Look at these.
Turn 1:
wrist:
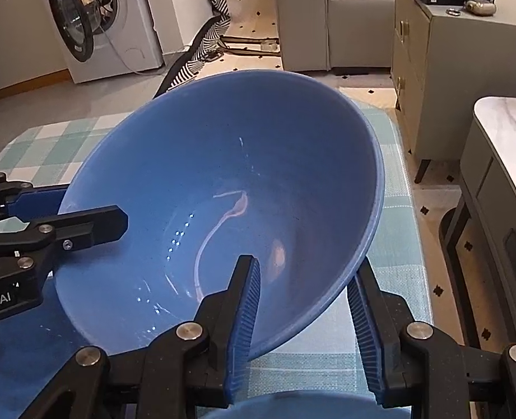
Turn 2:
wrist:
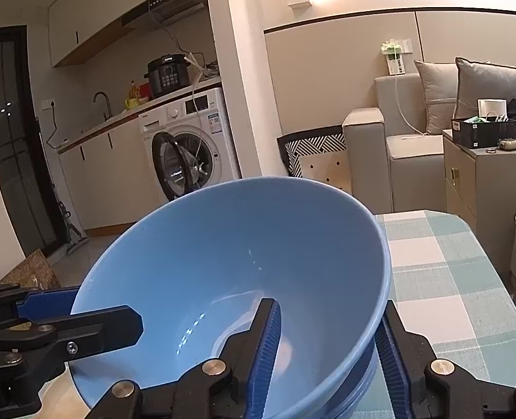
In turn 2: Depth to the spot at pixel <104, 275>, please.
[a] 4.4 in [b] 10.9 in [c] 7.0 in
[c] 7.0 in

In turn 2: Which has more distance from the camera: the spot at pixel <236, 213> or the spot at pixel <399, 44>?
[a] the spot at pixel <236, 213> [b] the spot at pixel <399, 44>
[b] the spot at pixel <399, 44>

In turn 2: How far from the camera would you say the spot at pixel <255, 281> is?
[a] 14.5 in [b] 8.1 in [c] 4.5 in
[b] 8.1 in

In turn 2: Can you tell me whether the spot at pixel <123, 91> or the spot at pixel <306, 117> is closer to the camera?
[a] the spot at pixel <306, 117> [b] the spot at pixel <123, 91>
[a] the spot at pixel <306, 117>

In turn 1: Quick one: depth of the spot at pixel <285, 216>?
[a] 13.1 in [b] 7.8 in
[b] 7.8 in

